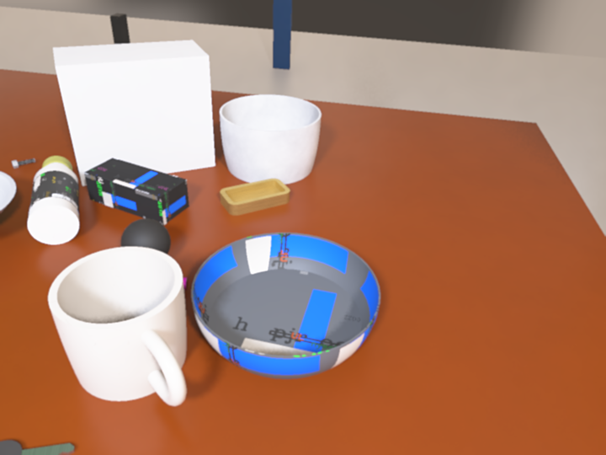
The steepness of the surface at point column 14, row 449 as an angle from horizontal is 0°.
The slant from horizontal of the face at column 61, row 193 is 29°.
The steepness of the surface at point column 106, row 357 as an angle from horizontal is 88°.
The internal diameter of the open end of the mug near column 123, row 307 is 7.3 cm.
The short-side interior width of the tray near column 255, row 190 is 2.8 cm.
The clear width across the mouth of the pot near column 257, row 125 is 11.6 cm.
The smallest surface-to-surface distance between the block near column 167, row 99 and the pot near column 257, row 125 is 0.9 cm.
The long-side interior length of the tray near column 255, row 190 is 6.2 cm.
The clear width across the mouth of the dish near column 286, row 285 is 14.1 cm.
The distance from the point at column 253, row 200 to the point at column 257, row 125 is 16.6 cm.
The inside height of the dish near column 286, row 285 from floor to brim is 3.3 cm.
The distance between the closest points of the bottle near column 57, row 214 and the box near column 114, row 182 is 0.8 cm.
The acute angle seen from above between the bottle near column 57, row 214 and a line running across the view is 69°.
